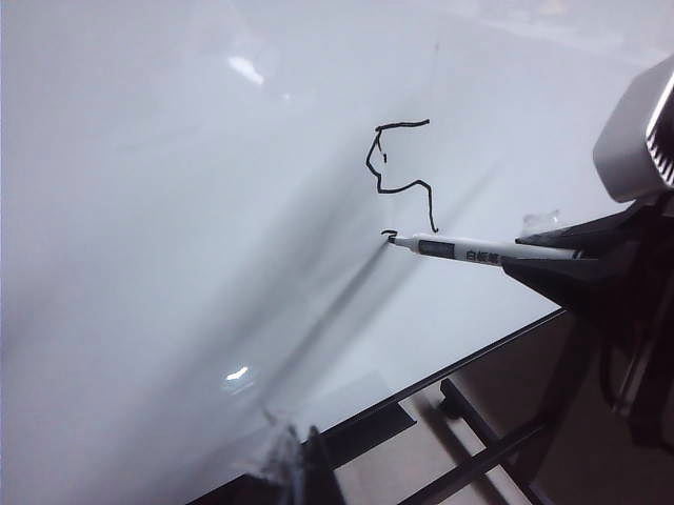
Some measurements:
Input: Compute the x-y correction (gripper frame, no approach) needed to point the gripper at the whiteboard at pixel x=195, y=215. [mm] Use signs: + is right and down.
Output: [-75, 30]
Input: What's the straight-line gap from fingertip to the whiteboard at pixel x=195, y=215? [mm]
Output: 193
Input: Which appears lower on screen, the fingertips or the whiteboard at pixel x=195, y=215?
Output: the fingertips
